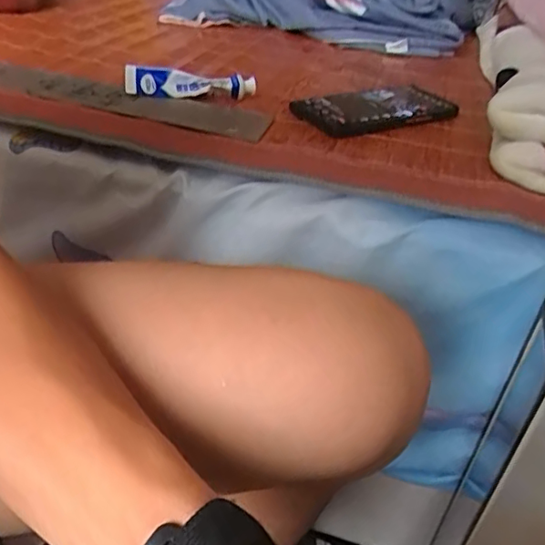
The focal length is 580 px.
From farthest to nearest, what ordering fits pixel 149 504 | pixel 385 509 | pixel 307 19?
pixel 307 19, pixel 385 509, pixel 149 504

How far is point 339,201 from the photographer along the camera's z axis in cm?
44.9

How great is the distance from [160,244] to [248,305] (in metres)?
0.20

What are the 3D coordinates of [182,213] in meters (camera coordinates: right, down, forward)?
(-0.073, -0.048, 0.471)

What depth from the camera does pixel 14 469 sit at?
0.736ft

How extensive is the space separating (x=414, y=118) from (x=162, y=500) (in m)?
0.47

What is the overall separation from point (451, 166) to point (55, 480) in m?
0.40

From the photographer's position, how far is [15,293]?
0.26 m

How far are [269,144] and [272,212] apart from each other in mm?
77

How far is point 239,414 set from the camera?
0.27m

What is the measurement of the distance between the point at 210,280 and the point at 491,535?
0.38 m

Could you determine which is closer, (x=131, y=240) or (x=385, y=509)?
(x=131, y=240)

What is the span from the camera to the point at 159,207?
481mm

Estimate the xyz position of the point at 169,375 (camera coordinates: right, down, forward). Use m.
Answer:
(-0.051, 0.050, 0.281)

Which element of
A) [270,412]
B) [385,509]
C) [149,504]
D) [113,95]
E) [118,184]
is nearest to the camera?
[149,504]

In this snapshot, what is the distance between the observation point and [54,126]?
0.50 m

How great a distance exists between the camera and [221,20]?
0.84 metres

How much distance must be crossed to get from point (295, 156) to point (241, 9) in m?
0.48

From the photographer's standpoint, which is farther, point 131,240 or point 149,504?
point 131,240

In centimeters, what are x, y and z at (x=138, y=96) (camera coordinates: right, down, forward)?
(-13.1, -17.1, 55.9)

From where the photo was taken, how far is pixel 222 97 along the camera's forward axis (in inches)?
22.67

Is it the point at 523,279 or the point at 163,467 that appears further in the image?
the point at 523,279

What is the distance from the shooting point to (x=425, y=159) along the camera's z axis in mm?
507
